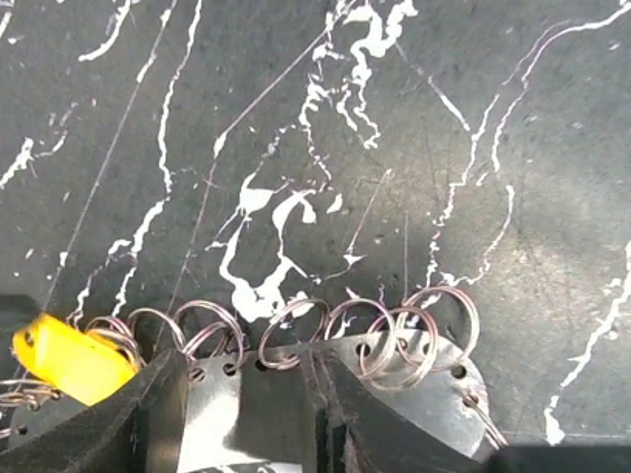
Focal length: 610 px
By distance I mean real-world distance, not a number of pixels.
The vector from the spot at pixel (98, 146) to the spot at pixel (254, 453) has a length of 10.7 cm.
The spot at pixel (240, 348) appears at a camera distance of 17.8 cm.
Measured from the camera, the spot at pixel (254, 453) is 17.9 cm away.
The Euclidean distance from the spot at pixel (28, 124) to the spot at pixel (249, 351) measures 10.3 cm.
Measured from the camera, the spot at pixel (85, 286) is 19.0 cm away.
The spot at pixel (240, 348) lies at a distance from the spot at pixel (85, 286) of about 5.5 cm.
